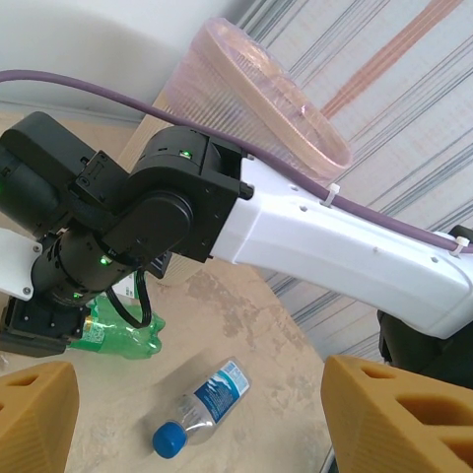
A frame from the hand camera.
(1) For a student exercise: find the displacement, in the gripper frame, from the fingertips to the blue cap. In cm, please. Round it.
Solution: Left: 3 centimetres / down: 28 centimetres / forward: 19 centimetres.
(2) How far does the hand have to reach forward to get level with the yellow-capped green bottle, in cm? Round it.
Solution: Approx. 25 centimetres.
(3) To center the gripper on the yellow-capped green bottle, go left or right?
Solution: Left.
